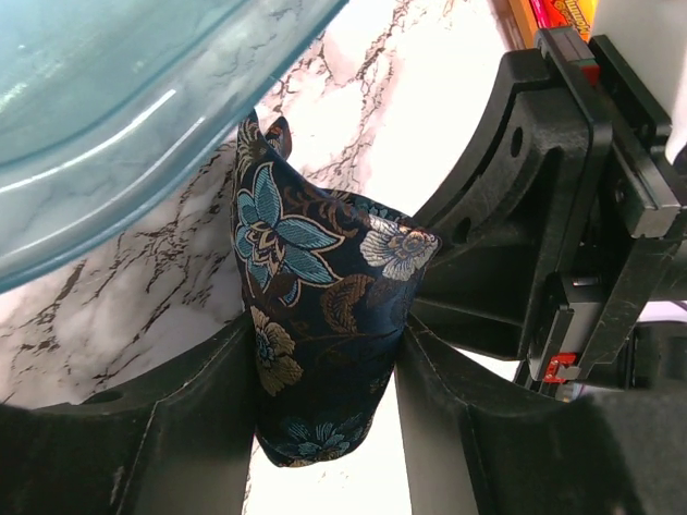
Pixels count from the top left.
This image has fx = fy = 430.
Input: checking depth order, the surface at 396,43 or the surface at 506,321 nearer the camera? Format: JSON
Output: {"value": "surface at 506,321"}
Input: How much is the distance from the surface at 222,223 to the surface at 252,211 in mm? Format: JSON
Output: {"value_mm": 64}
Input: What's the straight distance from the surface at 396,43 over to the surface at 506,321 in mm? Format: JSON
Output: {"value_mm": 178}
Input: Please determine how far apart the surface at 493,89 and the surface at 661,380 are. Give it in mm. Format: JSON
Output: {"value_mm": 396}
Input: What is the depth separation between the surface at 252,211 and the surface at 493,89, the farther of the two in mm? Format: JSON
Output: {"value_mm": 25}
